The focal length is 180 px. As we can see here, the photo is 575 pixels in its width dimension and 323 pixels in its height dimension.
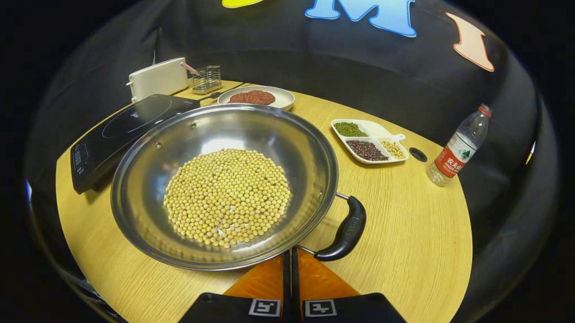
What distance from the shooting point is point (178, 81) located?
0.511 metres

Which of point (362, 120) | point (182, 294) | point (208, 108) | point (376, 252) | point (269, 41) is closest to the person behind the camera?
point (182, 294)

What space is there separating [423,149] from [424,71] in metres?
0.274

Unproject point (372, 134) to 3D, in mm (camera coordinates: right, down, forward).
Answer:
(191, -74, 372)

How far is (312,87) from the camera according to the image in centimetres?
56.7

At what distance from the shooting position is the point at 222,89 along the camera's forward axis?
0.558 m

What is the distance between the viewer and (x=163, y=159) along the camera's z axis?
0.216 metres

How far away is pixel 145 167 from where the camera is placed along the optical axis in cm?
19.1

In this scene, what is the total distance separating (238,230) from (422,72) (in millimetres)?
625

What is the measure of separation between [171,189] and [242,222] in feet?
0.367

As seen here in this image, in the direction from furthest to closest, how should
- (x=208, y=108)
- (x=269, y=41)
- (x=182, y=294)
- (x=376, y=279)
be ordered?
1. (x=269, y=41)
2. (x=208, y=108)
3. (x=376, y=279)
4. (x=182, y=294)

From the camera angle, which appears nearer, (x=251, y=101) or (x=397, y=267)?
(x=397, y=267)

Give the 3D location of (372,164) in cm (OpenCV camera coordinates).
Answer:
(15.8, 0.4, 30.5)

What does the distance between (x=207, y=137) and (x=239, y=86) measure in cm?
43.5

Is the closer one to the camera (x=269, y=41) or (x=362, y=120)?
(x=362, y=120)

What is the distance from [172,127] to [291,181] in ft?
0.657

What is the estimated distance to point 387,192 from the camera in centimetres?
25.0

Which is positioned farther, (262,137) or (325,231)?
(262,137)

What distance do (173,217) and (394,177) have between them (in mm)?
351

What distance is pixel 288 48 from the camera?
504 mm

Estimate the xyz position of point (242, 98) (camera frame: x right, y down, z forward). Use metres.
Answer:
(-0.121, -0.193, 0.443)

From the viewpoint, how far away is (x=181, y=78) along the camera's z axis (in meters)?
0.512

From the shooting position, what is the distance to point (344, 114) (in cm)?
48.2
